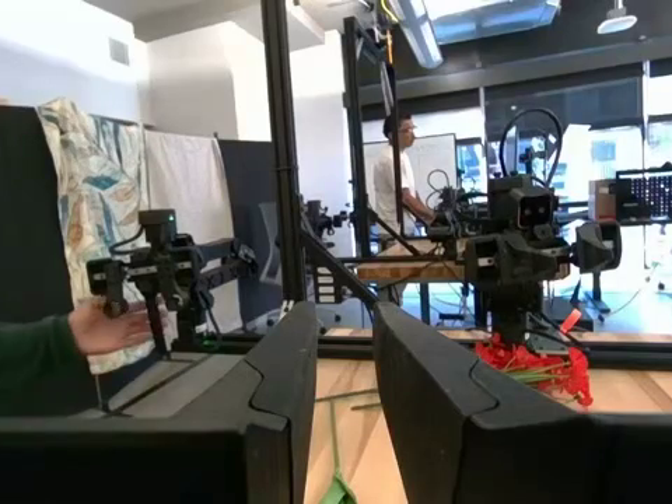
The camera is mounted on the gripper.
How far into the scene is pixel (192, 154), counting from the camera in m? Digits only.
Answer:
2.78
Which has the larger depth value, pixel (66, 200) or pixel (209, 112)?
Answer:
pixel (209, 112)
I'd like to know the distance between pixel (66, 200) and pixel (612, 321). Report lengths in m. Digits only.
Answer:
3.12
